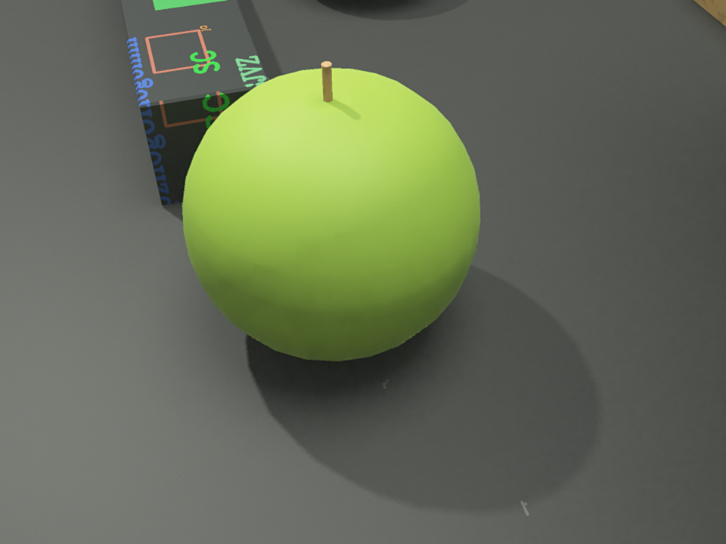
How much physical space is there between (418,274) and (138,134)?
0.560ft

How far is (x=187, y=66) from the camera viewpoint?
0.950ft

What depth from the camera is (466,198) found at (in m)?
0.220

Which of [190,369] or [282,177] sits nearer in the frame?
[282,177]

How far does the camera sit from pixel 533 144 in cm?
32.9

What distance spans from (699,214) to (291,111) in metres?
0.164

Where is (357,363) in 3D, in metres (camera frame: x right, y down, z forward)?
(-0.002, 0.027, 0.252)

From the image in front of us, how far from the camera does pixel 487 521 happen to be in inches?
8.49

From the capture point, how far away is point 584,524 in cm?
21.5

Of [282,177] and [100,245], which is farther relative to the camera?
[100,245]

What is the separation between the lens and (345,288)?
0.674 ft

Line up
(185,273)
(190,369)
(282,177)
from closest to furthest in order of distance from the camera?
(282,177), (190,369), (185,273)

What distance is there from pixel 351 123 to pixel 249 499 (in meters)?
0.100

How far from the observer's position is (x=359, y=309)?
0.688 ft

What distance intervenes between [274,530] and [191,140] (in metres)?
0.137

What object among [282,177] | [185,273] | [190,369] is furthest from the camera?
[185,273]

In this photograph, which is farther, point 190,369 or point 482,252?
point 482,252

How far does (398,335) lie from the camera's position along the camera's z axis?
225 millimetres

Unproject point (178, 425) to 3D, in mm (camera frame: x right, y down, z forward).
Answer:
(-52, 43, 237)

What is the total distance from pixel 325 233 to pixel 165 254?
0.339 feet

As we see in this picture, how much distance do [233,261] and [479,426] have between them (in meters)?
0.083

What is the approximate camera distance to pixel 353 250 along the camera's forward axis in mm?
202

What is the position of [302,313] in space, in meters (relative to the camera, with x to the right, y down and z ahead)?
(-0.015, 0.010, 0.210)
